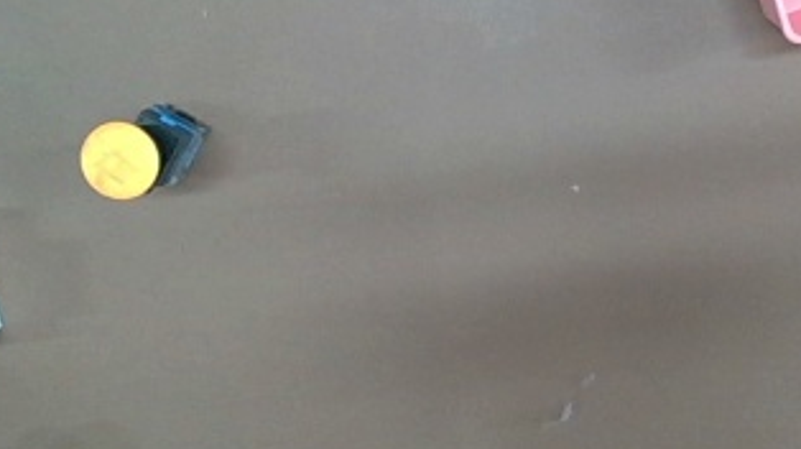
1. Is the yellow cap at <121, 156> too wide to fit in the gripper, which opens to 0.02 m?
Yes
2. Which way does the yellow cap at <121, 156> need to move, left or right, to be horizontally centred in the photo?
Right
